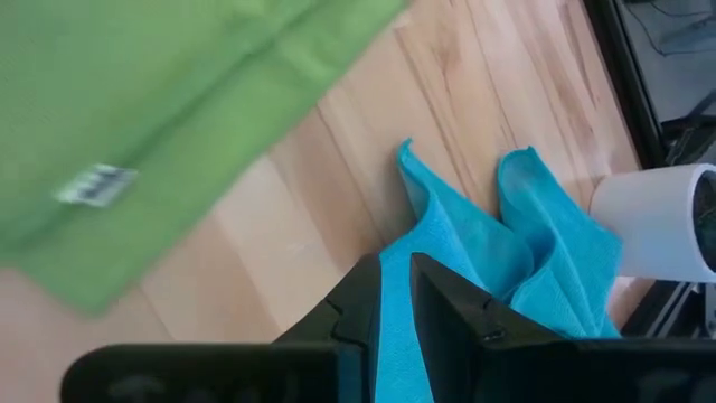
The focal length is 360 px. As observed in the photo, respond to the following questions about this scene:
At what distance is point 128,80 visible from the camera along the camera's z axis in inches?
6.39

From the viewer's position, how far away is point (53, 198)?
5.78 inches

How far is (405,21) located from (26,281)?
0.249 m

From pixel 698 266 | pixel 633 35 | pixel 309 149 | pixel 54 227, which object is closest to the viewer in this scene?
pixel 54 227

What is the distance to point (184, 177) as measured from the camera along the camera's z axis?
0.562 feet

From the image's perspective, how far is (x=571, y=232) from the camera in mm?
287

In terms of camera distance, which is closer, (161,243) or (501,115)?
(161,243)

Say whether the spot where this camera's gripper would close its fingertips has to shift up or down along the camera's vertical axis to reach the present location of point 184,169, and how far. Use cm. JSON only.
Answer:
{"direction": "up", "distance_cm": 3.5}

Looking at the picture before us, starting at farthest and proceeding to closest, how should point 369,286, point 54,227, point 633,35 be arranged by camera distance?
point 633,35 > point 54,227 > point 369,286

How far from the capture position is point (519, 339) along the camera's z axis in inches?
2.30

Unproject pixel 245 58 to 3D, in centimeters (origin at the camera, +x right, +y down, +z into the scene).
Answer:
(-5.9, -7.6, 19.1)

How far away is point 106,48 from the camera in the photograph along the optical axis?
0.161m

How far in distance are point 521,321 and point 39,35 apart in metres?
0.204

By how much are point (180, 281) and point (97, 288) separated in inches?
1.26

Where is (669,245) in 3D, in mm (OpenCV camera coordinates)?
(243, 33, 281)

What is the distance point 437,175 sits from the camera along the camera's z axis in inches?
9.79

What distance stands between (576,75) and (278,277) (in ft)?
1.092

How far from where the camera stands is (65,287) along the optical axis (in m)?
0.148

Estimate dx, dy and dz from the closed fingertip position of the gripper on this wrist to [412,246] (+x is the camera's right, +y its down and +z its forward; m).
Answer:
(0.018, 0.005, 0.086)

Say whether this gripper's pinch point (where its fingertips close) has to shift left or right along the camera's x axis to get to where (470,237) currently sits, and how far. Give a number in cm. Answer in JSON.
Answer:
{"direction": "right", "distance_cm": 6.6}

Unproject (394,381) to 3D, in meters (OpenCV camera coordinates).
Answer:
(0.021, 0.102, 0.207)

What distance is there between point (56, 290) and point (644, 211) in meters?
0.385

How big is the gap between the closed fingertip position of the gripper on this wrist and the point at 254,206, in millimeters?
103

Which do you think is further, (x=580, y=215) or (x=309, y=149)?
(x=580, y=215)

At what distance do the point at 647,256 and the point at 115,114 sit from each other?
0.380m

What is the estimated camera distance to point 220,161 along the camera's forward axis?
180mm

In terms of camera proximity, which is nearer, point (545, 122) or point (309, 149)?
point (309, 149)
